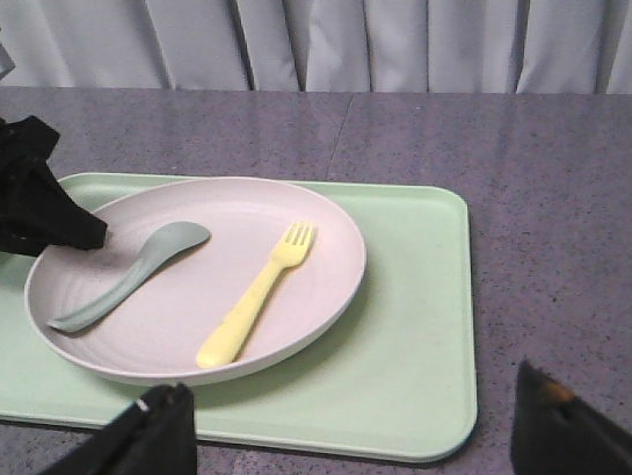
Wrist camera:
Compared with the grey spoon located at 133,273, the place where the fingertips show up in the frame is lower.
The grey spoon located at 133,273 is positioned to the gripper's left.
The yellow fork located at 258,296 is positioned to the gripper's left.
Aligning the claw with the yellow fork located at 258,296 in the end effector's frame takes 6.0 cm to the left and 8.8 cm down.
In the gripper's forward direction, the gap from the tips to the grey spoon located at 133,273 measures 29.7 cm.
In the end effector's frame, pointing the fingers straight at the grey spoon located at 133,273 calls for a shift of 15.7 cm to the left and 8.4 cm down.
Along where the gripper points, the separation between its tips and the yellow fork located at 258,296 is 26.3 cm.
